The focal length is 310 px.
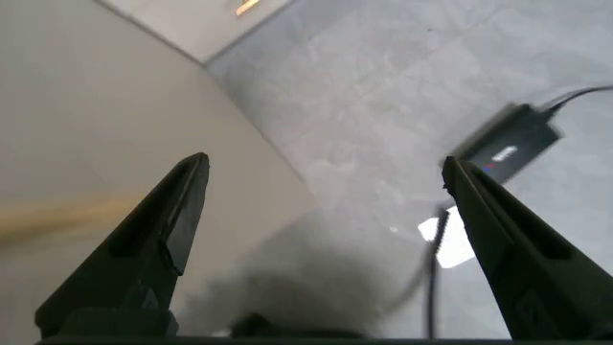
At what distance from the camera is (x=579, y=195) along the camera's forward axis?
629 mm

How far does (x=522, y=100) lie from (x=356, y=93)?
33.5 centimetres

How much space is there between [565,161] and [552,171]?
31mm

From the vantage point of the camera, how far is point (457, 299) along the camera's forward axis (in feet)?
2.16

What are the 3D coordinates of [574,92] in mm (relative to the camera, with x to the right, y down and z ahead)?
(542, -162, 631)

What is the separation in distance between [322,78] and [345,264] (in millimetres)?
414

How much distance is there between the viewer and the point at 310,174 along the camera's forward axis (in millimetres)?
703

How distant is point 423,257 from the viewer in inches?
25.77

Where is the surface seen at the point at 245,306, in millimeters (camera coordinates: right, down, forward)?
(-139, 311, 733)

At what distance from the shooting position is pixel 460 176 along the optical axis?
116mm

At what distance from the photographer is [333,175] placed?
27.30 inches

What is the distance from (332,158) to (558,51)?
1.660 feet

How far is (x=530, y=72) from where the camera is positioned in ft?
2.10

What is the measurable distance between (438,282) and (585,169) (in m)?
0.37

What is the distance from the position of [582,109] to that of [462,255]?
1.240ft

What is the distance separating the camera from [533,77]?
63.9cm

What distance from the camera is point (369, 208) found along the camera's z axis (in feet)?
2.21

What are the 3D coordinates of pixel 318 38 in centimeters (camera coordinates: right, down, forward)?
(2.9, -29.7, 69.7)
